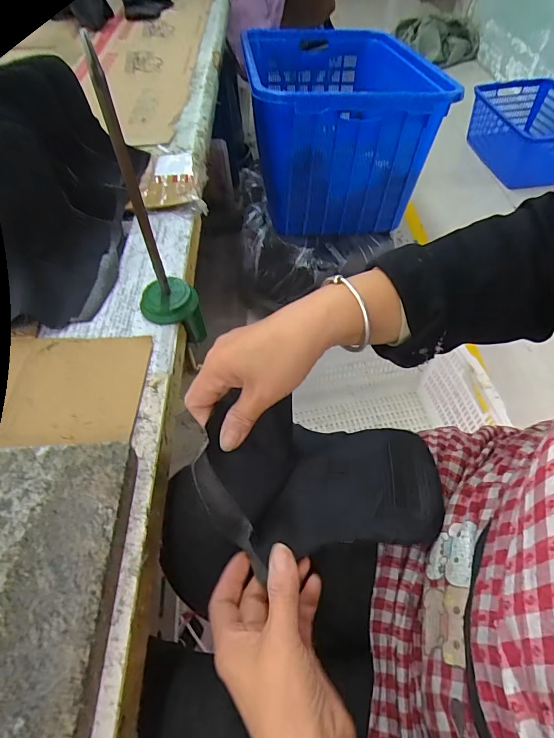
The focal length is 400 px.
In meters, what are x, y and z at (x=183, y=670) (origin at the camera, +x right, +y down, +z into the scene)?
(-0.088, 0.284, 0.373)

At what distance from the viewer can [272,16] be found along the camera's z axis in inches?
60.30

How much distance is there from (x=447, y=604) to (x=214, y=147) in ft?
5.731

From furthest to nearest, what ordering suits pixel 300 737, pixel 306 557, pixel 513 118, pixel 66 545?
pixel 513 118 → pixel 306 557 → pixel 66 545 → pixel 300 737

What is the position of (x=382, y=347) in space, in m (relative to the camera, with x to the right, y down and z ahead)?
(0.090, -0.018, 0.341)

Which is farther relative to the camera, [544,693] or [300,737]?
[300,737]

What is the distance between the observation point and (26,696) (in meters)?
0.227

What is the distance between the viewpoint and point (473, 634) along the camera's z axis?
24.5 centimetres

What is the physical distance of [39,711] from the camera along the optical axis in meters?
0.223

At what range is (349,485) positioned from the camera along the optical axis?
0.335 m

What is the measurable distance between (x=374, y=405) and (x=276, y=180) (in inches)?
27.57

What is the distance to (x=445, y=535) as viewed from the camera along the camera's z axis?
32.5 cm

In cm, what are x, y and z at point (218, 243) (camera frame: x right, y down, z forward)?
(-24.2, -52.4, 165.6)

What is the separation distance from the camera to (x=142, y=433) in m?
0.352

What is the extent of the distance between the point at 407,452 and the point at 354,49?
1623mm

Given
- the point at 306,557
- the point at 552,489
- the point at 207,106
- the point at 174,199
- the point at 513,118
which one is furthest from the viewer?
the point at 513,118

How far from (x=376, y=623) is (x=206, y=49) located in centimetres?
121.3

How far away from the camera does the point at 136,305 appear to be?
0.443m

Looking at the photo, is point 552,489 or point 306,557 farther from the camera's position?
point 306,557

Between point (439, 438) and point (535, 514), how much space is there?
0.793ft

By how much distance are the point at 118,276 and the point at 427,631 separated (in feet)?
1.528

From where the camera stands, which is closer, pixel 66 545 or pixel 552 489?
pixel 552 489

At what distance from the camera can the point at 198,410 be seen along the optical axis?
1.050ft
